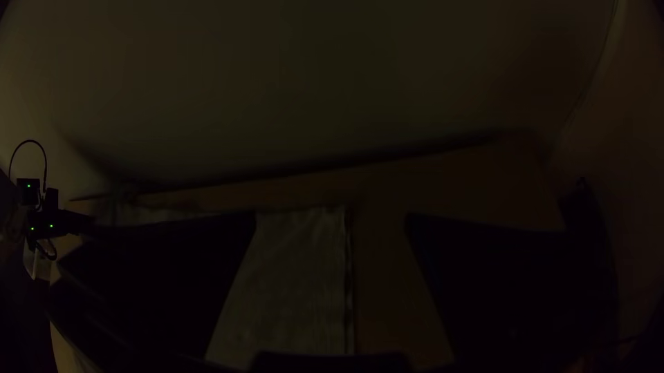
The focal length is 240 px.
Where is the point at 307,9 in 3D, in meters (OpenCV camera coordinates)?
(-0.021, -0.133, 0.183)

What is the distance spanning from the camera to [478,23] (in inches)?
7.64

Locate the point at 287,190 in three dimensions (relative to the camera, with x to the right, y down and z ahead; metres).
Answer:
(-0.056, 0.042, 0.303)

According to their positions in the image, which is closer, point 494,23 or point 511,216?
point 494,23

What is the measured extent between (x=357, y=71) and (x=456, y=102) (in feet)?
0.491

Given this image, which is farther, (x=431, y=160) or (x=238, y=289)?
(x=431, y=160)

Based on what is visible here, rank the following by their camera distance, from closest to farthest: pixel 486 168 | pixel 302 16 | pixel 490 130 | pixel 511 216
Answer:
pixel 302 16
pixel 511 216
pixel 486 168
pixel 490 130

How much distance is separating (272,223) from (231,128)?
130 millimetres

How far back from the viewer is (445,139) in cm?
33.6

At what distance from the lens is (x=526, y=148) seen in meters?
0.278

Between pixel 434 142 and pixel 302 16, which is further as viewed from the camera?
pixel 434 142

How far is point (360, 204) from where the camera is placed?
0.276 meters

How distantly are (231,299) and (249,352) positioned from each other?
0.225 feet

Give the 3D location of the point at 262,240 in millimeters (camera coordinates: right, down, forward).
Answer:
(-82, 100, 265)

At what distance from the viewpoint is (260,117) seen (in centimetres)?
27.6

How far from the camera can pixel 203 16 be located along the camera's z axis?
6.67 inches

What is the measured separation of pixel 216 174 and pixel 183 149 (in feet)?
0.226

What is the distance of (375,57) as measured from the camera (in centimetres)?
23.0

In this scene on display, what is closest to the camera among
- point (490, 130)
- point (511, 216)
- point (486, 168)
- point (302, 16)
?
point (302, 16)

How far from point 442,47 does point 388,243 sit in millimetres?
225

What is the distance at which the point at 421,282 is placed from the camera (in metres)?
0.210

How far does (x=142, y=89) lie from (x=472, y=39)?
0.392 m

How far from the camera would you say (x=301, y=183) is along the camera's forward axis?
306 millimetres
